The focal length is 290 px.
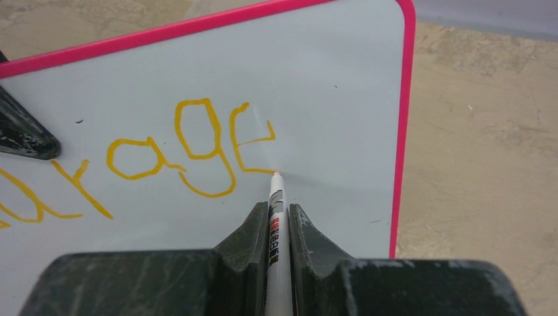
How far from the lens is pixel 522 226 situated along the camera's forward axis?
1.101 feet

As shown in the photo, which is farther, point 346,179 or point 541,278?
point 541,278

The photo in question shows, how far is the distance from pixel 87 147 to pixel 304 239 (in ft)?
0.464

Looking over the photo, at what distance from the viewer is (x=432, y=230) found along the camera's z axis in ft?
1.111

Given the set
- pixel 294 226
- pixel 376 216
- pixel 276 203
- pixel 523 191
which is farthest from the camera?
pixel 523 191

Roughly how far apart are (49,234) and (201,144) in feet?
0.414

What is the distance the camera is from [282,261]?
0.102m

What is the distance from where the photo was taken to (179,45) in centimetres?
14.0

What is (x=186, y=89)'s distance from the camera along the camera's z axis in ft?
0.503

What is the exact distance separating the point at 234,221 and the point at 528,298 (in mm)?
336

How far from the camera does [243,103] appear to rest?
6.44 inches

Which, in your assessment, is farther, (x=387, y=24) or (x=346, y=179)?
(x=346, y=179)

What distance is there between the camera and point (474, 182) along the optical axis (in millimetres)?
357

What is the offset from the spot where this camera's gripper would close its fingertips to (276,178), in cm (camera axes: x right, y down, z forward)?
(-0.3, -1.6, 2.7)

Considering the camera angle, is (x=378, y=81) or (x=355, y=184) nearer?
(x=378, y=81)

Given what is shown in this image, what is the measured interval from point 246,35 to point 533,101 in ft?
1.460

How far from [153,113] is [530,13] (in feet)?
1.806

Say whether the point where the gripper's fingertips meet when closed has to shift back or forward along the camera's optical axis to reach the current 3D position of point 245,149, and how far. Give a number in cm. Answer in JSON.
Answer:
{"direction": "forward", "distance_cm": 3.3}

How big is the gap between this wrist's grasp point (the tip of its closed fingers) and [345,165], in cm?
7.0

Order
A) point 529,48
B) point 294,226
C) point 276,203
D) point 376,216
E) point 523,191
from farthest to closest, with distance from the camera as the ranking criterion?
1. point 529,48
2. point 523,191
3. point 376,216
4. point 276,203
5. point 294,226

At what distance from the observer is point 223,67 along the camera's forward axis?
0.492 feet

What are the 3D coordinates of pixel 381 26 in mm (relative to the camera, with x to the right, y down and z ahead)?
(52, -72, 152)

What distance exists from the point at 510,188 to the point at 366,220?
25.0 centimetres

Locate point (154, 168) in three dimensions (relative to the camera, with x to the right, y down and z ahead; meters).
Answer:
(-0.081, 0.004, 0.178)

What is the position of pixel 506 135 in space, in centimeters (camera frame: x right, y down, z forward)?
(29.8, -3.6, 37.8)

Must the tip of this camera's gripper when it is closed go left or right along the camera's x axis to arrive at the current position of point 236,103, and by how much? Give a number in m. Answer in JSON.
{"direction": "left", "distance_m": 0.025}

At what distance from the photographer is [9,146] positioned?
0.143m
